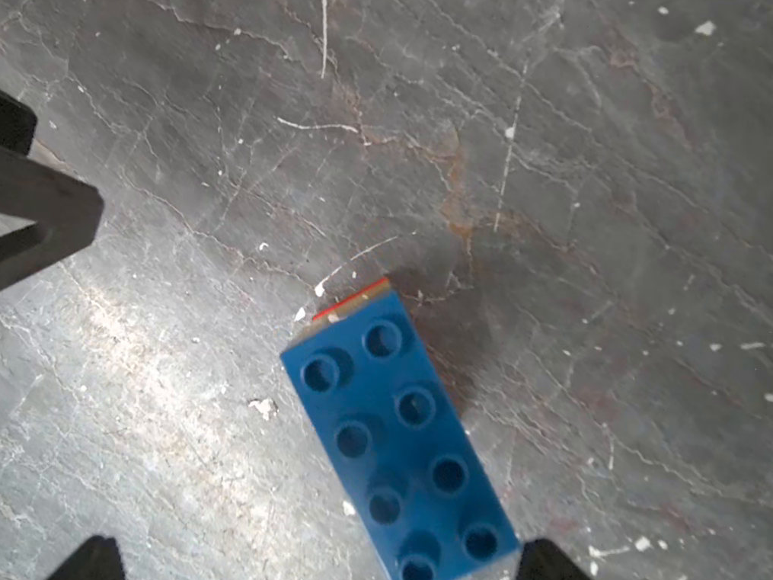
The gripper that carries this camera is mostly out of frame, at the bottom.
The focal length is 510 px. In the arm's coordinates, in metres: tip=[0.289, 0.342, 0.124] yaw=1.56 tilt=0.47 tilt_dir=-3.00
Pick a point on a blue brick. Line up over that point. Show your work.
Blue brick: at (365, 379)
Going straight down, the gripper lands at: (339, 498)
Error right in the picture ≈ 0.006 m
Error up in the picture ≈ 0.026 m
Picture right, in the arm's axes = (cos(yaw), sin(yaw)) = (cos(1.56), sin(1.56)) = (0.011, 1.000)
Picture up, in the arm's axes = (-sin(yaw), cos(yaw)) = (-1.000, 0.011)
Move = error right × picture right + error up × picture up = 0.006 × (0.011, 1.000) + 0.026 × (-1.000, 0.011) = (-0.026, 0.006) m
Target = tip + move = (0.289, 0.342) + (-0.026, 0.006) = (0.263, 0.348) m
Distance to move = √((-0.026)² + 0.006²) = 0.027 m
Lined up before moving (within 0.02 m)? 0.027 ≥ 0.02, so no
